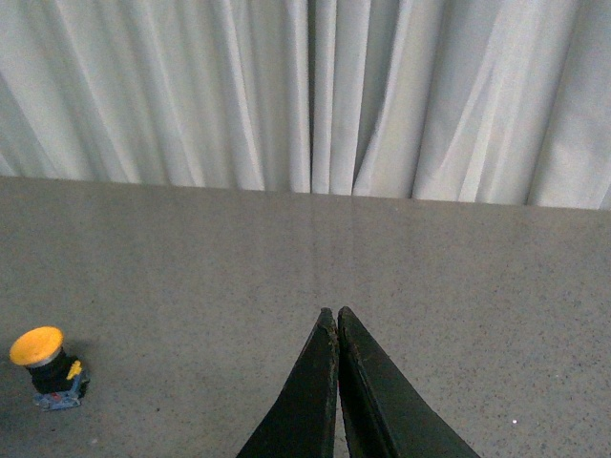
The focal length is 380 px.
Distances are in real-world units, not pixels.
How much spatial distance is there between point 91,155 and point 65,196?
101mm

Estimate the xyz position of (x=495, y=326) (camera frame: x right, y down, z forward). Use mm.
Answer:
(201, 99, 402)

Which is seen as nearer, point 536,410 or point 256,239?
point 536,410

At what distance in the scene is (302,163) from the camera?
651mm

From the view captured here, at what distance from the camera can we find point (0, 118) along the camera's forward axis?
71.3cm

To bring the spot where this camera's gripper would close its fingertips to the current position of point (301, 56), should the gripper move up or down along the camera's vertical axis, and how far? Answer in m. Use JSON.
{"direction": "up", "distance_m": 0.278}

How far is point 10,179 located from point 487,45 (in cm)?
89.6

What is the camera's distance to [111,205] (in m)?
0.667

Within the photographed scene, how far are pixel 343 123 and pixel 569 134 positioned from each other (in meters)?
0.324

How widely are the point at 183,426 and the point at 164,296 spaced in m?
0.178

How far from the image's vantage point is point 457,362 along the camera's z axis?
36.6 cm

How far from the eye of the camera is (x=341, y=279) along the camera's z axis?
18.83 inches

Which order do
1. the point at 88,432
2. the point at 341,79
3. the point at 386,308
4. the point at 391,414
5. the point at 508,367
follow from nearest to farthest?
the point at 391,414 < the point at 88,432 < the point at 508,367 < the point at 386,308 < the point at 341,79

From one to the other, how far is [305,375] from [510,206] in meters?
0.640

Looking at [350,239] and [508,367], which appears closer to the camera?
[508,367]

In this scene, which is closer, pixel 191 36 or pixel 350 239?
pixel 350 239

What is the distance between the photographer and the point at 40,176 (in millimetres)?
778

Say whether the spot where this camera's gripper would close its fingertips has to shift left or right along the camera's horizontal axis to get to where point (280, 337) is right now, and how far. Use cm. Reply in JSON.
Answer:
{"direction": "left", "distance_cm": 3.5}

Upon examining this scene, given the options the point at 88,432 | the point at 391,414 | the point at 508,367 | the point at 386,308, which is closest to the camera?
the point at 391,414

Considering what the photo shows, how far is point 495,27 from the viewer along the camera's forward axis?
46.0cm

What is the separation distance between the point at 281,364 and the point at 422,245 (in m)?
0.271

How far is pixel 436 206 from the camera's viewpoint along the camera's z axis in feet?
2.048

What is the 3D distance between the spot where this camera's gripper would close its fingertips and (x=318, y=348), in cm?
2.1

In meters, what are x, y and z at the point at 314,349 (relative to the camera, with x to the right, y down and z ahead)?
(0.002, 0.024, 0.080)

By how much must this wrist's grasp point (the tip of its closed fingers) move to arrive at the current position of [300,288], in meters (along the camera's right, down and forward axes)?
(-0.015, 0.045, 0.366)

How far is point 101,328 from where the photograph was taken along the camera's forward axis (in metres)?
0.417

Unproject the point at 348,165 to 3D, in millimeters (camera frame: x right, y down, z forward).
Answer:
(71, -113, 631)
